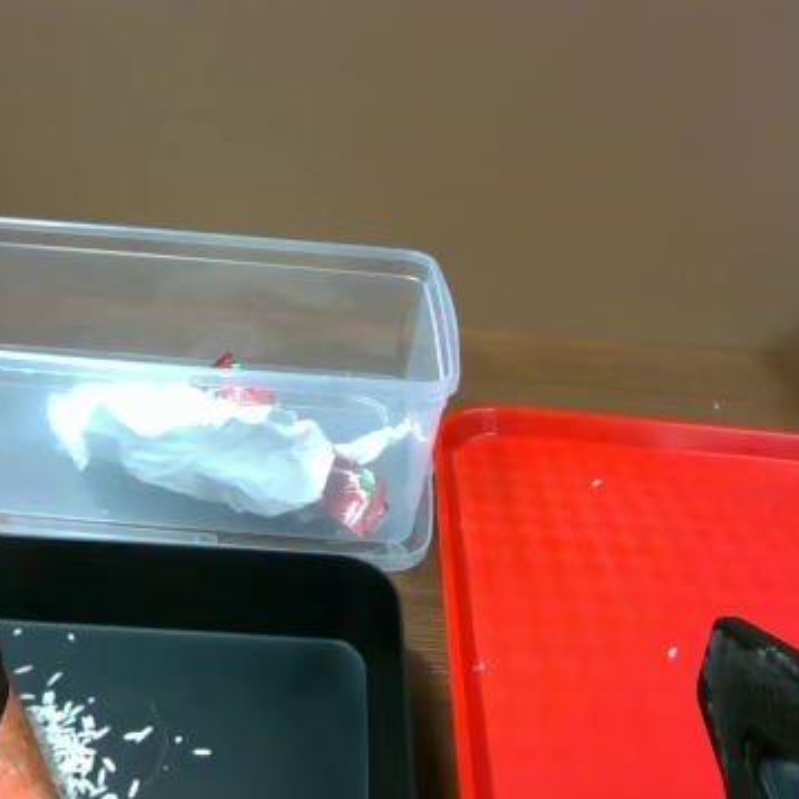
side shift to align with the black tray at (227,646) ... Left 2 inches.
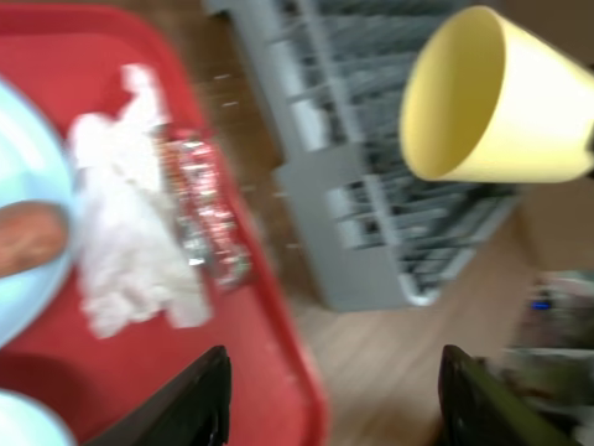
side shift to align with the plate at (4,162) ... Left 8 inches.
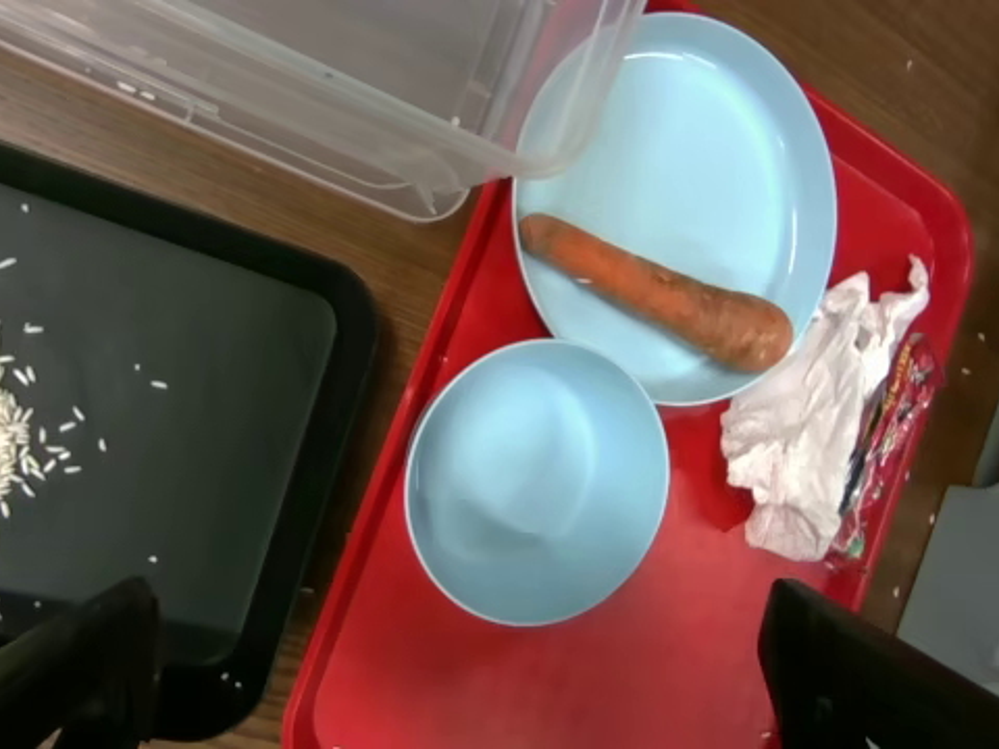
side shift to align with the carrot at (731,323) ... Right 5 inches.
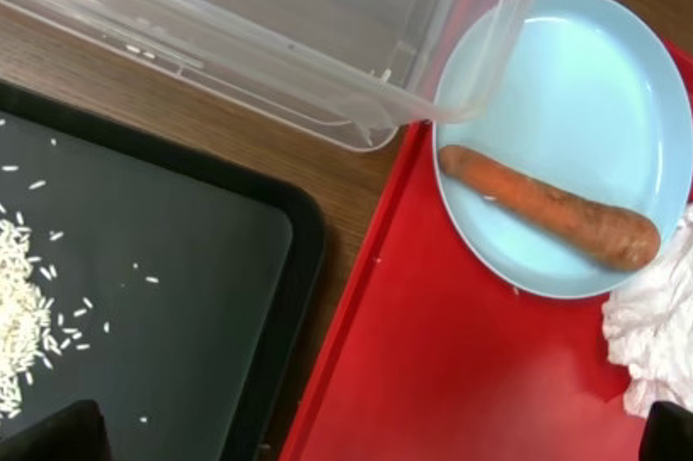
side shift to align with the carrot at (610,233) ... Right 5 inches.
